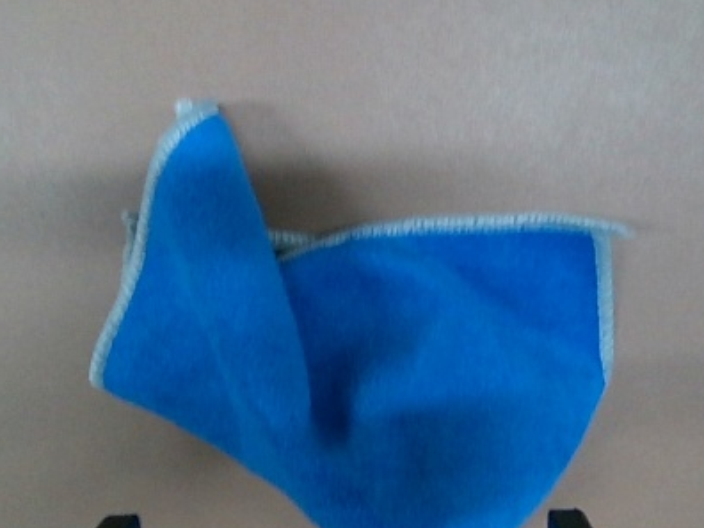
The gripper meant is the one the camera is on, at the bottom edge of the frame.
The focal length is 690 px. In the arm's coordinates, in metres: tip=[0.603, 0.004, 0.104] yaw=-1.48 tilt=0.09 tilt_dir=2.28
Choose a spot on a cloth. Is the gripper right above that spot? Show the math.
Cloth: at (408, 374)
Spot straight below the gripper: (374, 410)
Gap right in the picture ≈ 0.011 m
Gap up in the picture ≈ 0.012 m
Picture right, in the arm's axes = (cos(yaw), sin(yaw)) = (cos(-1.48), sin(-1.48)) = (0.091, -0.996)
Picture up, in the arm's axes = (-sin(yaw), cos(yaw)) = (0.996, 0.091)
Move = gap right * picture right + gap up * picture up = 0.011 * (0.091, -0.996) + 0.012 * (0.996, 0.091) = (0.013, -0.010) m
New position = tip + move = (0.603, 0.004) + (0.013, -0.010) = (0.616, -0.006) m
Distance to move = sqrt(0.013^2 + (-0.010)^2) = 0.016 m
Lined up (within 0.02 m)? 0.016 < 0.02, so yes
